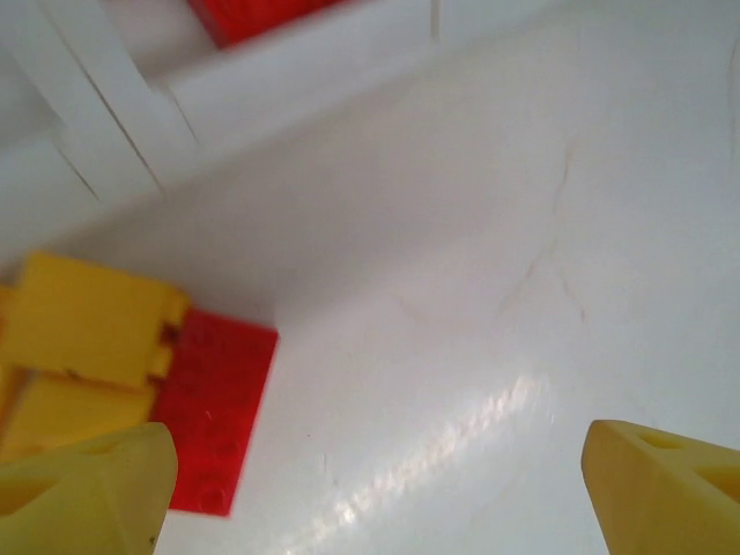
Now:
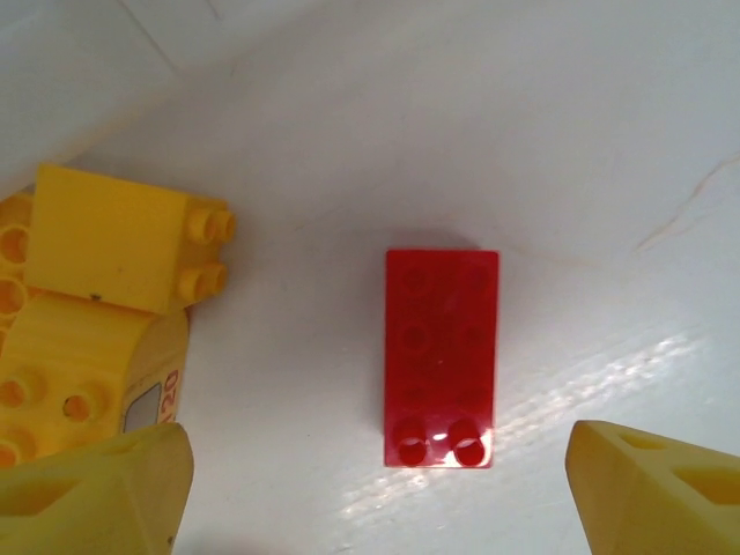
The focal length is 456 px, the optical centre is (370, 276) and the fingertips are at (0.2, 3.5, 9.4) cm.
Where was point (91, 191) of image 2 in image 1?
[80, 279]
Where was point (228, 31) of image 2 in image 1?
[204, 156]
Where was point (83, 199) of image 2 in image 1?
[72, 285]
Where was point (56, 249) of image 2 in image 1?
[40, 330]
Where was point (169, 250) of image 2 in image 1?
[149, 332]
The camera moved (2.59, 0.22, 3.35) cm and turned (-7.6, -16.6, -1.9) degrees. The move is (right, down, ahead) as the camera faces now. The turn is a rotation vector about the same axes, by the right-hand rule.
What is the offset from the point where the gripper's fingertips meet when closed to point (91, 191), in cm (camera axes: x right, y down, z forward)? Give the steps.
Match in image 1: (80, 279)
Lens distortion: small
Without the rotation = (80, 279) rotated by (7.6, 16.6, 1.9) degrees = (240, 215)
Shift in x = 240 - 91 = 149 px
Pixels from centre = 240 - 370 = -130 px
Depth = (focal length * move right - pixels from centre * move ahead) / shift = (456 * 2.59 - (-130) * 3.35) / 149 = (1181.04 - (-435.5)) / 149 = 1616.54 / 149 = 10.8 cm
Right of the camera = (x - centre x) * depth / focal length = (91 - 370) * 10.8 / 456 = -6.6 cm
Down from the camera = (y - centre y) * depth / focal length = (191 - 276) * 10.8 / 456 = -2.0 cm
Offset = (right, down, depth) - fingertips = (-6.6, -2.0, 10.8) - (0.2, 3.5, 9.4) = (-6.8, -5.5, 1.4) cm
Between the fingers? no
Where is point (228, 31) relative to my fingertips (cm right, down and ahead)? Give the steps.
Match in image 1: (204, 156)
Lens distortion: small
Without the rotation = (204, 156) rotated by (7.6, 16.6, 1.9) degrees = (344, 94)
Shift in x = 344 - 228 = 116 px
Pixels from centre = 344 - 370 = -26 px
Depth = (focal length * move right - pixels from centre * move ahead) / shift = (456 * 2.59 - (-26) * 3.35) / 116 = (1181.04 - (-87.1)) / 116 = 1268.14 / 116 = 10.9 cm
Right of the camera = (x - centre x) * depth / focal length = (228 - 370) * 10.9 / 456 = -3.4 cm
Down from the camera = (y - centre y) * depth / focal length = (31 - 276) * 10.9 / 456 = -5.9 cm
Offset = (right, down, depth) - fingertips = (-3.4, -5.9, 10.9) - (0.2, 3.5, 9.4) = (-3.6, -9.4, 1.5) cm
Between the fingers? no
